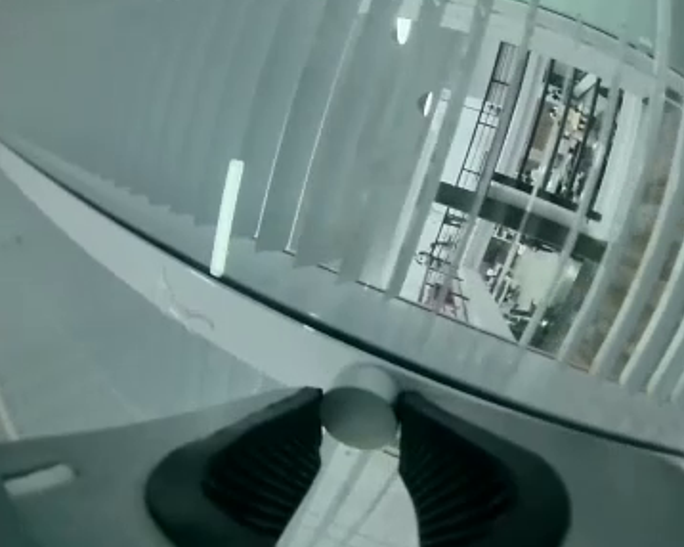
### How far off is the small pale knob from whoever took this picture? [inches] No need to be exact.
4 in

